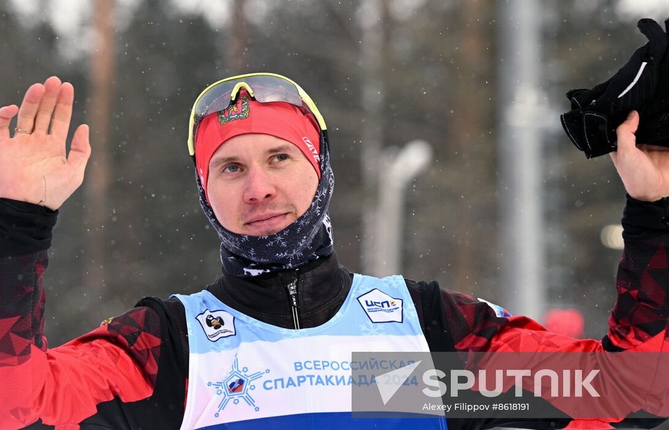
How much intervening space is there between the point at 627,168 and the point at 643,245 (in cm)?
19

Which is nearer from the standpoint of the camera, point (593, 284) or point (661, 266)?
point (661, 266)

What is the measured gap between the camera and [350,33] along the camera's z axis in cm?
1899

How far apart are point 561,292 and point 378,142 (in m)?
4.98

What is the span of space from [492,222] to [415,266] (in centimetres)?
186

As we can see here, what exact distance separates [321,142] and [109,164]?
16770 millimetres

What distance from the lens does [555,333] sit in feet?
8.04

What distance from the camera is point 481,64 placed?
59.9ft

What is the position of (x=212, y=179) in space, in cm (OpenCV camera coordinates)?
(-34, -10, 251)

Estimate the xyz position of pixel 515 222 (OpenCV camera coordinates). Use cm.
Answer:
(120, 5, 596)

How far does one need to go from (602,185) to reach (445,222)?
10.6 feet

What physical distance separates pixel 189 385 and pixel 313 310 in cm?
39

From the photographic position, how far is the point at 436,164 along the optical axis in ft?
59.3

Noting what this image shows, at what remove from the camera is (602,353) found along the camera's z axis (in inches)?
89.6

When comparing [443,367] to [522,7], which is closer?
[443,367]

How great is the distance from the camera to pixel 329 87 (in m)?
19.4

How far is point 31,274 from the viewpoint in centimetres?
199

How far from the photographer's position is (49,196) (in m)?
2.06

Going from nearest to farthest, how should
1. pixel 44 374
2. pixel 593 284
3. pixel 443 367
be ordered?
pixel 44 374 < pixel 443 367 < pixel 593 284

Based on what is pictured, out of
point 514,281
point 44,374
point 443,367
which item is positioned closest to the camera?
point 44,374

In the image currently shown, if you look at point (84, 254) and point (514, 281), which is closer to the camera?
point (514, 281)

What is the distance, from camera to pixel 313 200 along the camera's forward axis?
253cm

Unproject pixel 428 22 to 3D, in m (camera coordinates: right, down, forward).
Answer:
(1.89, -3.87, 17.95)
